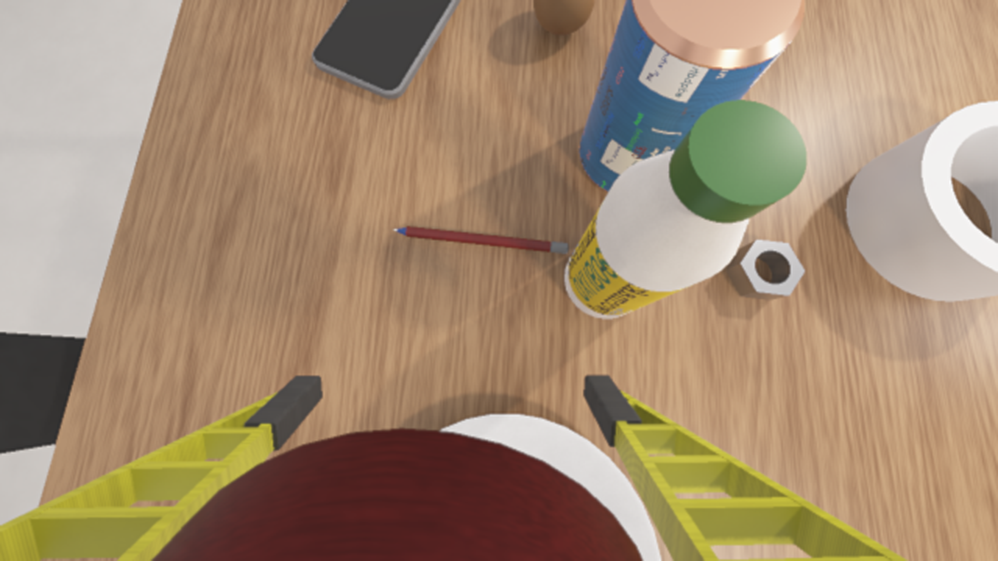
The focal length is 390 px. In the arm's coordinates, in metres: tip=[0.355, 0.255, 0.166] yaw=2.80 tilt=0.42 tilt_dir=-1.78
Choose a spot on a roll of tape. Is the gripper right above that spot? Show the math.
Roll of tape: pixel (923, 209)
Where the gripper would land: (477, 377)
Offset right in the image ≈ 0.240 m
Offset up in the image ≈ 0.089 m
Image right, in the arm's axes = (cos(yaw), sin(yaw)) = (cos(2.80), sin(2.80)) = (-0.942, 0.335)
Image up, in the arm's axes = (-sin(yaw), cos(yaw)) = (-0.335, -0.942)
Move = offset right × image right + offset up × image up = 0.240 × (-0.942, 0.335) + 0.089 × (-0.335, -0.942) = (-0.256, -0.003) m
Goal = tip + move = (0.355, 0.255) + (-0.256, -0.003) = (0.099, 0.252) m
Distance to move = √((-0.256)² + (-0.003)²) = 0.256 m
Lined up (within 0.02 m)? 0.256 ≥ 0.02, so no
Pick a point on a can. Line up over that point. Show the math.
Can: pixel (677, 74)
Where the gripper would land: (477, 377)
Offset right in the image ≈ 0.085 m
Offset up in the image ≈ 0.118 m
Image right, in the arm's axes = (cos(yaw), sin(yaw)) = (cos(2.80), sin(2.80)) = (-0.942, 0.335)
Image up, in the arm's axes = (-sin(yaw), cos(yaw)) = (-0.335, -0.942)
Move = offset right × image right + offset up × image up = 0.085 × (-0.942, 0.335) + 0.118 × (-0.335, -0.942) = (-0.120, -0.083) m
Goal = tip + move = (0.355, 0.255) + (-0.120, -0.083) = (0.235, 0.172) m
Distance to move = √((-0.120)² + (-0.083)²) = 0.146 m
Lined up already (within 0.02 m)? 0.146 ≥ 0.02, so no
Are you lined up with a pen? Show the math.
Pen: pixel (484, 239)
Where the gripper would land: (477, 377)
Offset right in the image ≈ 0.004 m
Offset up in the image ≈ 0.086 m
Image right, in the arm's axes = (cos(yaw), sin(yaw)) = (cos(2.80), sin(2.80)) = (-0.942, 0.335)
Image up, in the arm's axes = (-sin(yaw), cos(yaw)) = (-0.335, -0.942)
Move = offset right × image right + offset up × image up = 0.004 × (-0.942, 0.335) + 0.086 × (-0.335, -0.942) = (-0.033, -0.080) m
Goal = tip + move = (0.355, 0.255) + (-0.033, -0.080) = (0.322, 0.175) m
Distance to move = √((-0.033)² + (-0.080)²) = 0.087 m
Lined up (within 0.02 m)? 0.087 ≥ 0.02, so no
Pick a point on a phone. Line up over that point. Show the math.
Phone: pixel (382, 42)
Where the gripper would land: (477, 377)
Offset right in the image ≈ -0.069 m
Offset up in the image ≈ 0.234 m
Image right, in the arm's axes = (cos(yaw), sin(yaw)) = (cos(2.80), sin(2.80)) = (-0.942, 0.335)
Image up, in the arm's axes = (-sin(yaw), cos(yaw)) = (-0.335, -0.942)
Move = offset right × image right + offset up × image up = -0.069 × (-0.942, 0.335) + 0.234 × (-0.335, -0.942) = (-0.013, -0.244) m
Goal = tip + move = (0.355, 0.255) + (-0.013, -0.244) = (0.342, 0.011) m
Distance to move = √((-0.013)² + (-0.244)²) = 0.244 m
Lined up already (within 0.02 m)? 0.244 ≥ 0.02, so no
